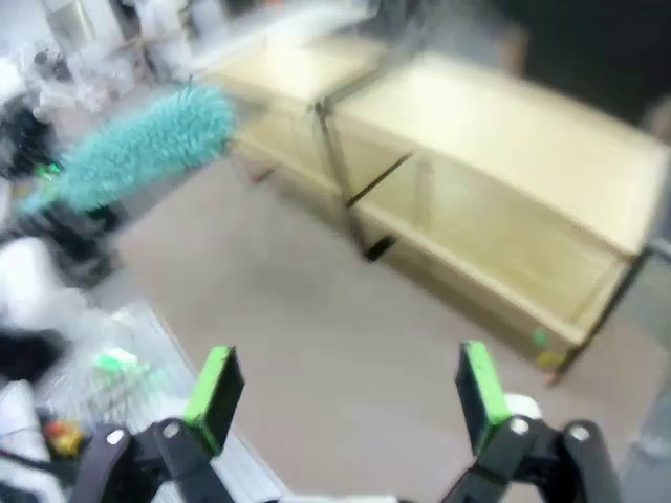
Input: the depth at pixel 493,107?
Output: About 41.1 centimetres
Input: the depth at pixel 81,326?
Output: About 72.2 centimetres
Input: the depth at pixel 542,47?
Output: About 66.4 centimetres
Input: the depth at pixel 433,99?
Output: About 44.2 centimetres
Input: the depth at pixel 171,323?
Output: About 74.3 centimetres
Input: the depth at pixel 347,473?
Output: About 50.4 centimetres
